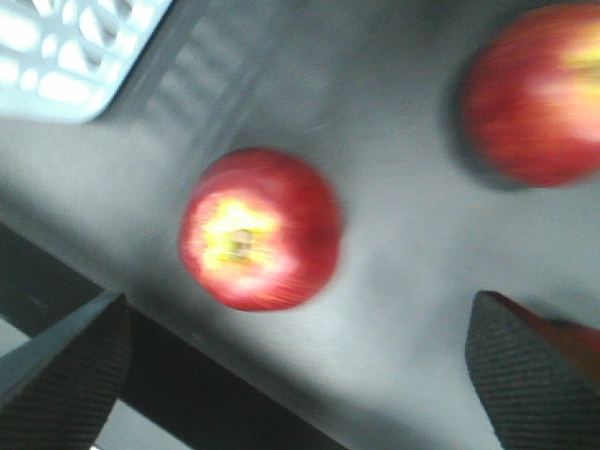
Q1. Which has the larger depth value, the spot at [447, 408] or the spot at [94, 351]?
A1. the spot at [447, 408]

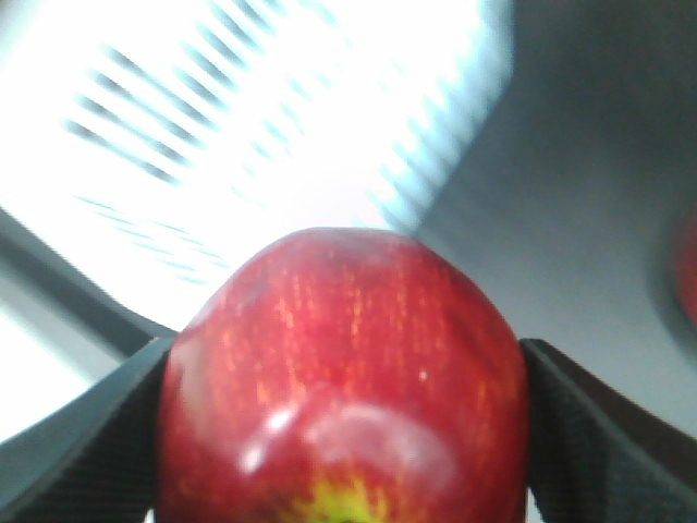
Q2. Which has the larger depth value, the spot at [353, 23] or the spot at [516, 418]?
A2. the spot at [353, 23]

